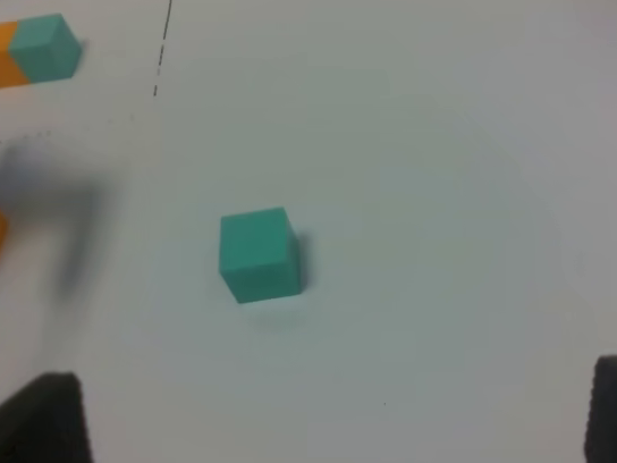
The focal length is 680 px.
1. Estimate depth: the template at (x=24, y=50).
It's roughly 58.1 centimeters from the lens.
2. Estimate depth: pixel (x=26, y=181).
It's roughly 53.4 centimeters from the lens.
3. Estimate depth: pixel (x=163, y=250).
It's roughly 46.4 centimeters from the lens.
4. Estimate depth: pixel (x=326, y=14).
It's roughly 59.4 centimeters from the lens.
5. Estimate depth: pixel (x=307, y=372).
It's roughly 38.8 centimeters from the lens.
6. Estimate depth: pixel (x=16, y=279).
It's roughly 47.3 centimeters from the lens.
